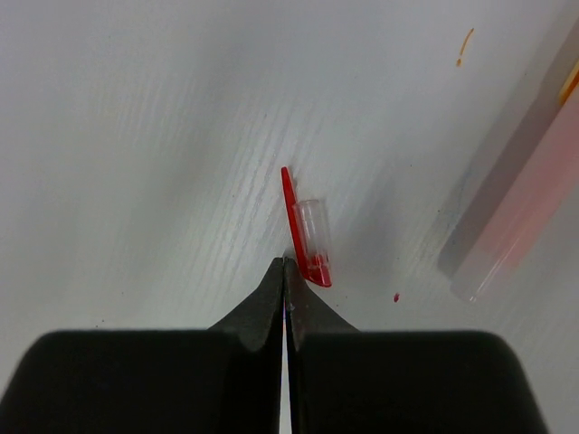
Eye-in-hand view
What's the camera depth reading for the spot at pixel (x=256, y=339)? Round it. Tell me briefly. From where the picture was taken, the spot at pixel (x=256, y=339) is about 7cm away.
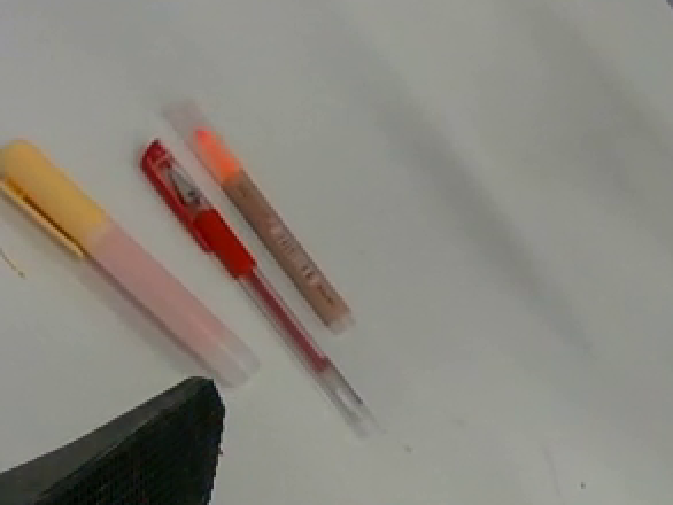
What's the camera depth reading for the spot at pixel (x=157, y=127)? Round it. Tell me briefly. From where the picture was taken, the spot at pixel (x=157, y=127) is about 40cm away.
